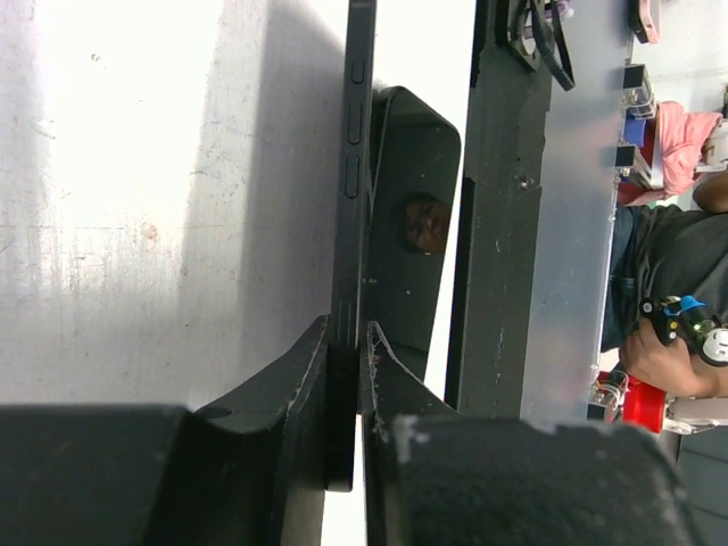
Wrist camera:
1. I need the actual distance from point (x=396, y=299) to point (x=147, y=513), not the on-screen one. Give it in centimetres. Just the number.
18.1
2. What's the spatial distance between point (x=206, y=327) and point (x=364, y=60)? Give it in centimetres. Just the number.
9.0
3. Estimate the camera's range to point (x=618, y=50). Give it in centimetres. Just the number.
61.8
